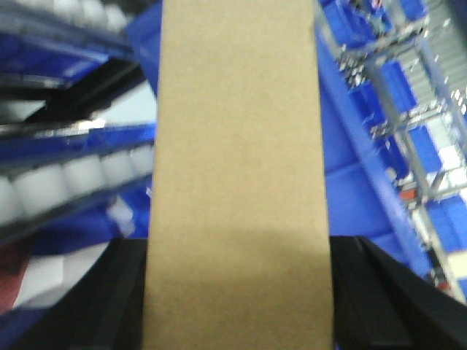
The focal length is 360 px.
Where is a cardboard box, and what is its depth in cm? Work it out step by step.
Position in the image: (237, 182)
Edges: (154, 175), (323, 175)
Size in pixels = 323 - 154 = 169 px
Actual size ~ 4.7 cm
Depth = focal length * actual size / size in pixels = 360 * 4.7 / 169 = 10.0 cm
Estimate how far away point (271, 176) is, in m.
0.10
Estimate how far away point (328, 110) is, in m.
0.29
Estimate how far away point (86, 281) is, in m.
0.08
